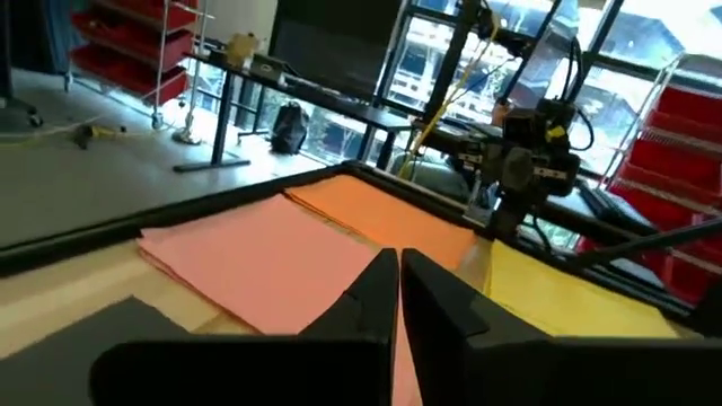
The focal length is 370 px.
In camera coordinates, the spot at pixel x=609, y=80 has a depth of two hundred eighty-nine centimetres.
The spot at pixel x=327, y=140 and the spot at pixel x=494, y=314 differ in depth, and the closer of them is the spot at pixel x=494, y=314.
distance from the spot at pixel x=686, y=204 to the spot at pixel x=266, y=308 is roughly two hundred ninety centimetres
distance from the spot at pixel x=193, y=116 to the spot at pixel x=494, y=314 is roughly three hundred fifty-eight centimetres
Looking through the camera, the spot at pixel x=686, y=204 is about two hundred thirty centimetres away.
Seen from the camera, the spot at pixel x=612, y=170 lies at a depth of two hundred seventy centimetres.
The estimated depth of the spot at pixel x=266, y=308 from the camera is thirty-six centimetres.
